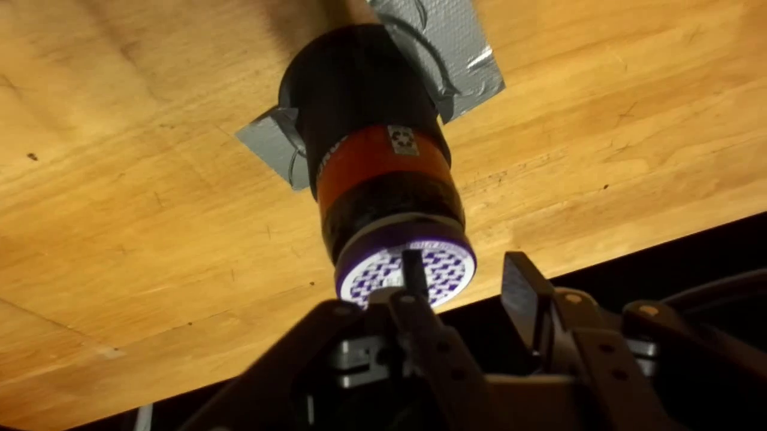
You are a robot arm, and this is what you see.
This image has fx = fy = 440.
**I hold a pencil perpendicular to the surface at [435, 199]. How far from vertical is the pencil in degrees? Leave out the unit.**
81

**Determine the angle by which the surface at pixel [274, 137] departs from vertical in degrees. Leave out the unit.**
87

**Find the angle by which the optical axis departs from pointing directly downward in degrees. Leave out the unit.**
51

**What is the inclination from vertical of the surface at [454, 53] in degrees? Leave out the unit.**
89

